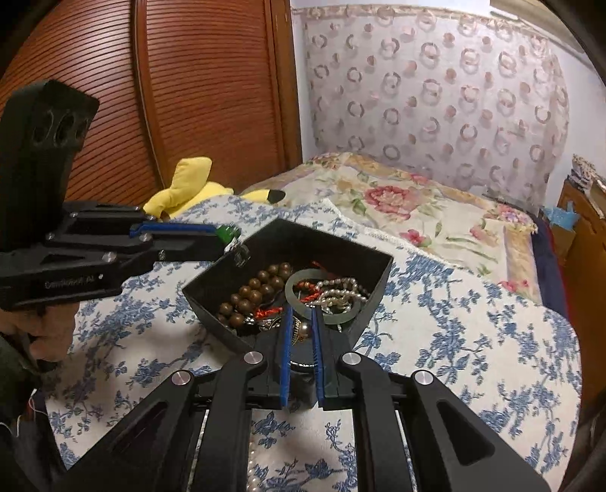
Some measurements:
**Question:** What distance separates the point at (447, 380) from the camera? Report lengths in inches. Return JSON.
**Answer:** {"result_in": 5.8}

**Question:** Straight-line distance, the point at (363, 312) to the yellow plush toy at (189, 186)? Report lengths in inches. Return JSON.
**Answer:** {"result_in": 24.2}

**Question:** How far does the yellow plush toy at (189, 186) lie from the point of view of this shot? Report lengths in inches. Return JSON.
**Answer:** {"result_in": 23.2}

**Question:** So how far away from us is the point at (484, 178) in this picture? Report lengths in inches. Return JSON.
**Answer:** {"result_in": 54.3}

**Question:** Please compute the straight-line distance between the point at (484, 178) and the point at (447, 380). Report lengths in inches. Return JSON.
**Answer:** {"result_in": 77.1}

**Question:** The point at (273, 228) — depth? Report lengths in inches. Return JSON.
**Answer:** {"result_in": 9.6}

